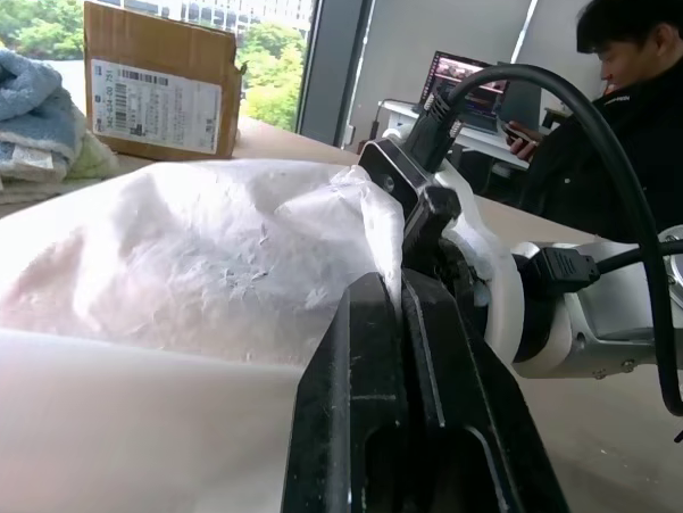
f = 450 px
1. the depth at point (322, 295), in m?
0.110 m
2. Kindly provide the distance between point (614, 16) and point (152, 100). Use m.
0.983 m
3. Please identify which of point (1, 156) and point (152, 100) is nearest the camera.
Point (1, 156)
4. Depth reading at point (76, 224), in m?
0.118 m
